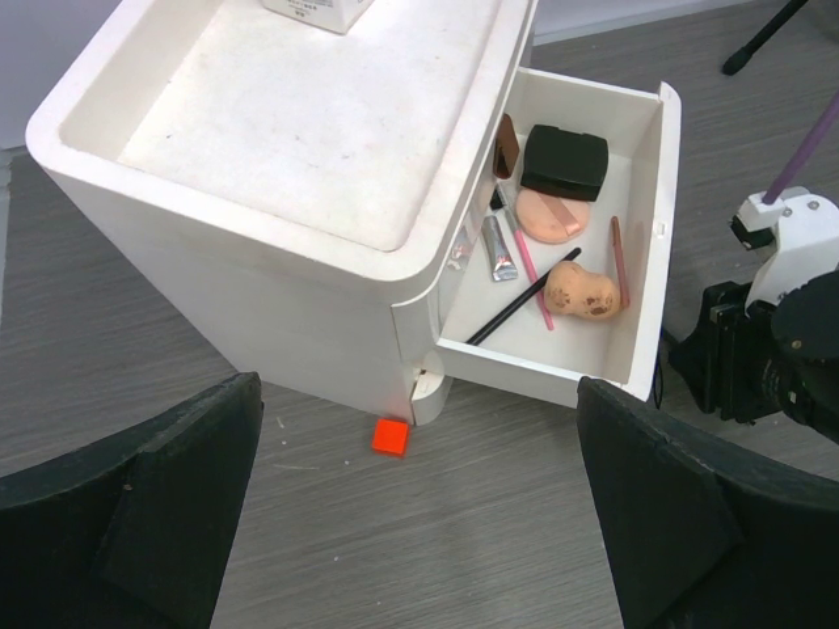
Is the black compact's pixel x-coordinate greater than half the image width?
Answer:
yes
Would nudging the black compact a little to the left in the camera's view make the gap between the black compact and the gripper smaller or larger?
Answer:
smaller
